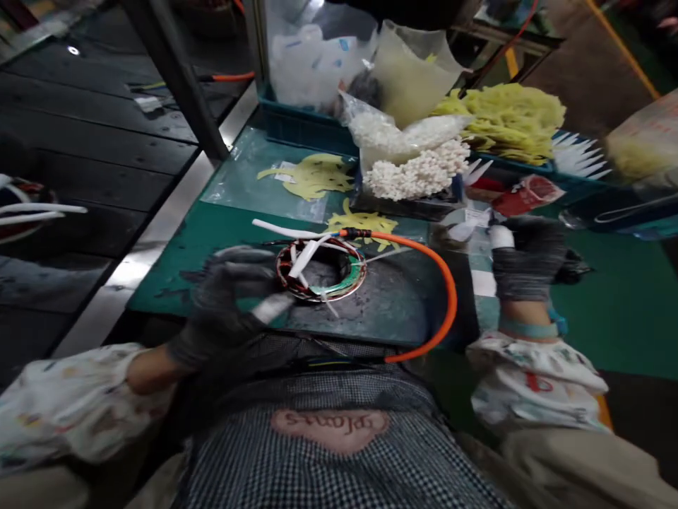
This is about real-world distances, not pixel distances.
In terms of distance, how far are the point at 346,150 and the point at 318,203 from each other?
0.171 m

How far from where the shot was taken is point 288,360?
1.369 ft

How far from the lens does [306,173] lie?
0.423 meters

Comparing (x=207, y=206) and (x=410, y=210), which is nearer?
(x=207, y=206)

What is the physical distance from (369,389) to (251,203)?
43.9 centimetres

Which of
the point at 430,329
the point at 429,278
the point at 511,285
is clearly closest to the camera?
the point at 511,285

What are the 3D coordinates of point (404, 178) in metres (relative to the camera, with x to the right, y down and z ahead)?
(0.089, -0.136, 0.302)

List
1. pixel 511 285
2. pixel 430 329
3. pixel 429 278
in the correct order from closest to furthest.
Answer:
pixel 511 285 → pixel 430 329 → pixel 429 278

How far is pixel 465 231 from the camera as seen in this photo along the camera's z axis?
1.291ft

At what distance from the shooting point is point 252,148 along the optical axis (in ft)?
1.402

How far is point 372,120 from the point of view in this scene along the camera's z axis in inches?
11.07

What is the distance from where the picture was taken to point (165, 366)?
20.1cm

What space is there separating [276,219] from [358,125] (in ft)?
0.700

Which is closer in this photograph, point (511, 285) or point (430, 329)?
point (511, 285)

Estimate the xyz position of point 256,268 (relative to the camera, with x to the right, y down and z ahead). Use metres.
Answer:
(-0.079, 0.017, 0.209)

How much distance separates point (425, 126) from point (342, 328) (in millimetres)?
381

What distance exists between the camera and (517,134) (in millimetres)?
375

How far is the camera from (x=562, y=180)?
46.0 centimetres

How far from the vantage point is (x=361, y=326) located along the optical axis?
12.95 inches

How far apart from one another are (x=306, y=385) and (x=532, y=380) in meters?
0.295

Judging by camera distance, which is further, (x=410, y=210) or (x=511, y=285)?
(x=410, y=210)

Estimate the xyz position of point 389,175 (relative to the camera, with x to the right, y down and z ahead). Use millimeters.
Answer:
(67, -140, 298)

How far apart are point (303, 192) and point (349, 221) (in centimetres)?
11.1
